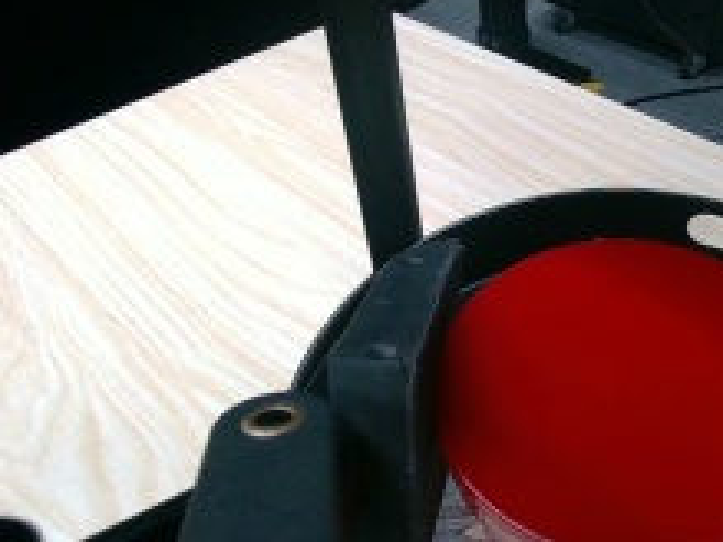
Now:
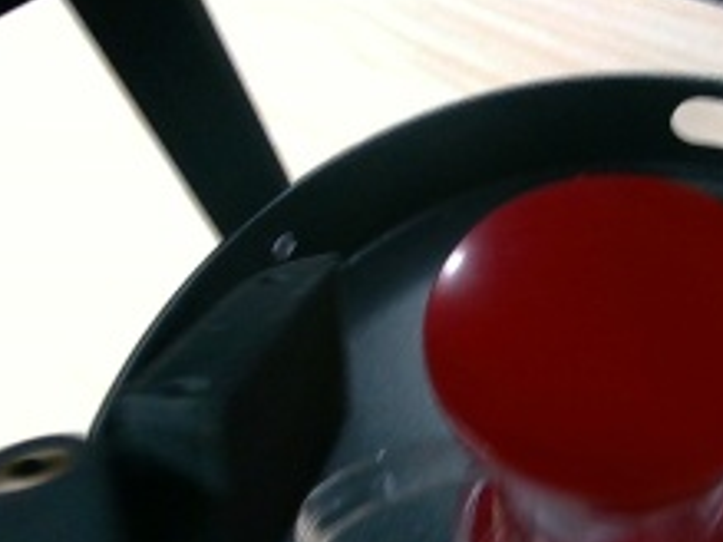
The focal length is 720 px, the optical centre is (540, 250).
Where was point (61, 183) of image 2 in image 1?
[224, 221]
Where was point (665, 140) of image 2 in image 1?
[681, 240]
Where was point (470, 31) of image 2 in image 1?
[537, 145]
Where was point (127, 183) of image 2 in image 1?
[275, 226]
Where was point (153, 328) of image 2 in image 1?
[333, 320]
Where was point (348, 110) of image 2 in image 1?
[443, 193]
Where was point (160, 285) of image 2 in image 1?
[304, 302]
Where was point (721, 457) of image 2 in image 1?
moved
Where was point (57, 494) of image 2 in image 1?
on the gripper
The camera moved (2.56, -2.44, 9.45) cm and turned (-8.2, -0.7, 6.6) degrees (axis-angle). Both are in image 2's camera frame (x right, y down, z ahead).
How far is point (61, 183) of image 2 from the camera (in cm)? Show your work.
Same point in image 1: (224, 221)
Lens distortion: small
With the camera's turn undone = (224, 221) rotated by (8.2, 0.7, -6.6) degrees = (223, 154)
Disparity in x = 223 - 61 = 162 px
Pixels from centre = 223 - 540 = -317 px
Depth = (focal length * move right - pixels from centre * move ahead) / disparity = (720 * 2.56 - (-317) * 9.45) / 162 = (1843.2 - (-2995.65)) / 162 = 4838.85 / 162 = 29.9 cm
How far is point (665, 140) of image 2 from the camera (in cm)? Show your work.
Same point in image 1: (681, 240)
Lens distortion: small
With the camera's turn undone = (681, 240) rotated by (8.2, 0.7, -6.6) degrees = (684, 119)
Disparity in y = 119 - 140 = -21 px
Pixels from centre = 119 - 250 = -131 px
Depth = (focal length * move down - pixels from centre * move ahead) / disparity = (720 * (-2.44) - (-131) * 9.45) / (-21) = (-1756.8 - (-1237.95)) / (-21) = -518.85 / (-21) = 24.7 cm
